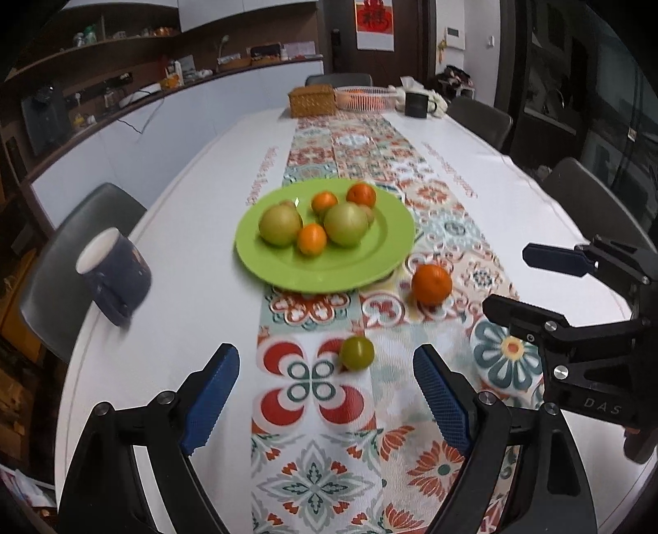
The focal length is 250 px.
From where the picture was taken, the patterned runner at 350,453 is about 6.2 in away.
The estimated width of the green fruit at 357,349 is 1.1 in.
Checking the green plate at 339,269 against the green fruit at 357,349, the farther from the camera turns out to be the green plate.
